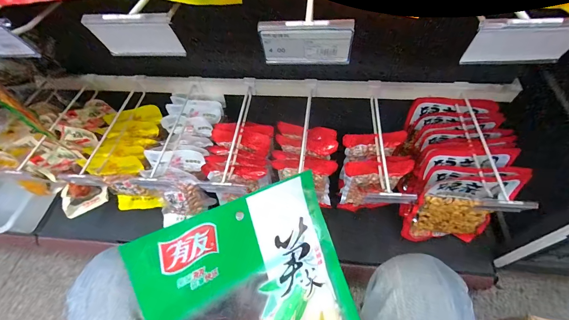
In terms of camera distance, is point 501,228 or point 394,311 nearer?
point 394,311

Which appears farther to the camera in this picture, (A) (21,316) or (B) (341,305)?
(A) (21,316)

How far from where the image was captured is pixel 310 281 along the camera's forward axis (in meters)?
0.265

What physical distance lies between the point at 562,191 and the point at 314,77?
1.831 ft

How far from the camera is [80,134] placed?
66.3cm

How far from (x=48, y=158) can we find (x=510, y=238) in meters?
1.093

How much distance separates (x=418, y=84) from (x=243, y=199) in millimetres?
555

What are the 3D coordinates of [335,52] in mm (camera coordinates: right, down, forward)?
(47, -98, 257)

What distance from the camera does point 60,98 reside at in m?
0.750

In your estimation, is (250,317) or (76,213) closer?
(250,317)

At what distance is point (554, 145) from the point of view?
1.951 feet

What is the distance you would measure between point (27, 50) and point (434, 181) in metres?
0.651

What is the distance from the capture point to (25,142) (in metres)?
0.620

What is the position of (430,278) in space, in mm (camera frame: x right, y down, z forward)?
(177, 144, 340)

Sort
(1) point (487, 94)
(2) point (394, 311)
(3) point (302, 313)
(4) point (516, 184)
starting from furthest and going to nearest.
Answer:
1. (1) point (487, 94)
2. (4) point (516, 184)
3. (2) point (394, 311)
4. (3) point (302, 313)

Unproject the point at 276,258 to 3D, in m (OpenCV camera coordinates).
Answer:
(-0.007, 0.087, 0.250)

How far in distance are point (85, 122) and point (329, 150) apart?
23.32 inches

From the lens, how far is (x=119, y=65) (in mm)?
684

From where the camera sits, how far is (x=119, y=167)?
603 millimetres

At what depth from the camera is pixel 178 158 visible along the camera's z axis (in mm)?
597

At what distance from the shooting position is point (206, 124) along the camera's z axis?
2.143 feet

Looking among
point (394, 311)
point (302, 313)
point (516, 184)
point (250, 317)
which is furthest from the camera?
point (516, 184)

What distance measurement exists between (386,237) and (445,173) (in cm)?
30.3
